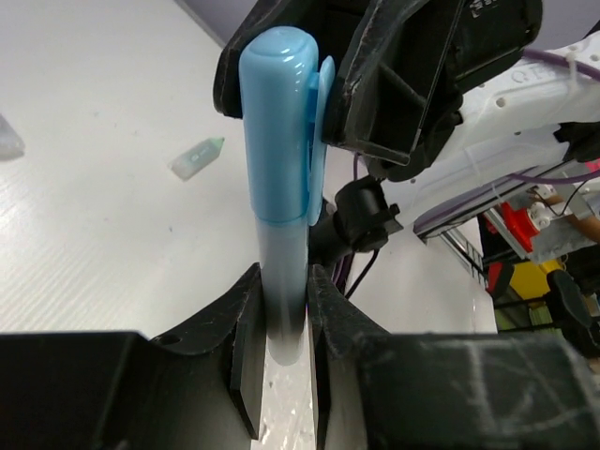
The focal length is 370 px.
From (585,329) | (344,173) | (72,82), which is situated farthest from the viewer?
(585,329)

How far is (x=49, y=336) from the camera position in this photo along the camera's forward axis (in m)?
0.04

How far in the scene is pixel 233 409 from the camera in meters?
0.06

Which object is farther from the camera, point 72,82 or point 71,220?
point 72,82

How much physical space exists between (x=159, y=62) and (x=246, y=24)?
1.566ft

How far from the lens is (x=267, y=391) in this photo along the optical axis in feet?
0.31

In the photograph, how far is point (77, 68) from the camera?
1.343ft

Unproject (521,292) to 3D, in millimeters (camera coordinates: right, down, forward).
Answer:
(1909, 547, 3171)

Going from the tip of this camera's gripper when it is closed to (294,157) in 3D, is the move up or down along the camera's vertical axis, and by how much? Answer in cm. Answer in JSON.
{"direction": "up", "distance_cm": 3.4}

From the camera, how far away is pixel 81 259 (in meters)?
0.33

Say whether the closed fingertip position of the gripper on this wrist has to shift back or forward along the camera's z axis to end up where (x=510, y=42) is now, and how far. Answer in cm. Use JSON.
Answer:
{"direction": "forward", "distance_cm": 5.7}

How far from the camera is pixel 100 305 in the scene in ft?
1.05

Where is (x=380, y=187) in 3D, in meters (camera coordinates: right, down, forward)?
(0.096, -0.052, 0.453)

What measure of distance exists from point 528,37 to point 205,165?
37.2 centimetres

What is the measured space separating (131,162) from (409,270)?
1.762 ft

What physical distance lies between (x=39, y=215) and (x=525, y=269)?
3.45m

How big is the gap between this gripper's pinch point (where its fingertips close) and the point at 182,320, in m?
0.26

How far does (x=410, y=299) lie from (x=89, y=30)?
2.095ft

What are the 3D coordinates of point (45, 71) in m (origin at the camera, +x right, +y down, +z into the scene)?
(-0.270, -0.166, 0.380)

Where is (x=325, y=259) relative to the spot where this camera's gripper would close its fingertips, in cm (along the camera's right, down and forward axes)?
(3.9, 2.5, 37.6)

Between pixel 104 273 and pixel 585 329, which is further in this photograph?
pixel 585 329

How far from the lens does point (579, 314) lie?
2.08 m

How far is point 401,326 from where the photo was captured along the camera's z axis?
2.036ft

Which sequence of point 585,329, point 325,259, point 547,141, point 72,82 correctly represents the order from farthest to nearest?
point 585,329, point 325,259, point 72,82, point 547,141

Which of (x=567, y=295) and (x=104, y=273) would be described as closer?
(x=104, y=273)

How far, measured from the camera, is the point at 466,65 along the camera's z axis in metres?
0.21

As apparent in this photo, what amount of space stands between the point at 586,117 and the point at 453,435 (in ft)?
1.32
